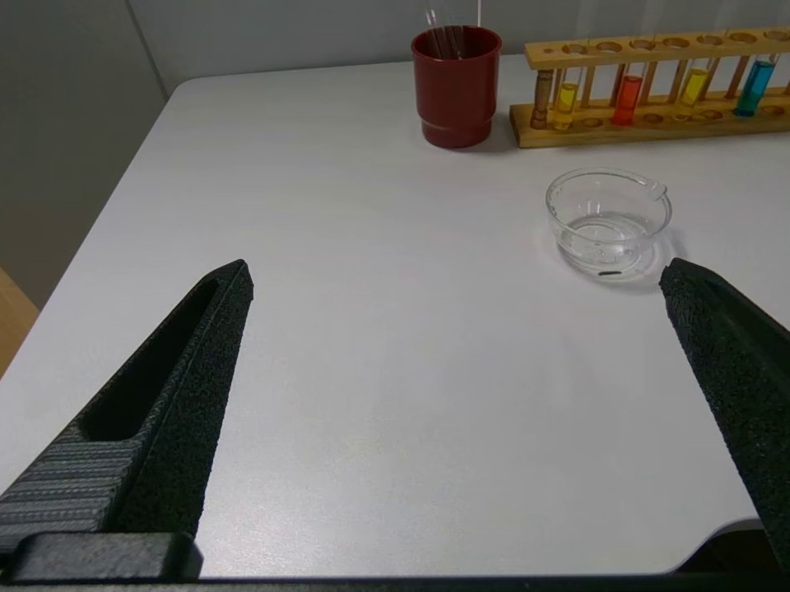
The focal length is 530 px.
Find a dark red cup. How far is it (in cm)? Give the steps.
Position in the image: (454, 80)
Opposite edges: (415, 91), (496, 83)
Apparent size = sqrt((496 - 415)^2 + (91 - 83)^2) = 81 px
Physical size ≈ 7.5 cm
Distance = focal length * physical size / apparent size = 530 * 7.5 / 81 = 49.1 cm
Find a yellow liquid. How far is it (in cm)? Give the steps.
Position in the image: (568, 89)
Opposite edges: (560, 130), (568, 82)
Apparent size = sqrt((568 - 560)^2 + (130 - 82)^2) = 49 px
Physical size ≈ 4.4 cm
Distance = focal length * physical size / apparent size = 530 * 4.4 / 49 = 47.6 cm
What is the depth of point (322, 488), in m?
0.29
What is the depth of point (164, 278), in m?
0.41
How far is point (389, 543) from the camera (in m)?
0.27
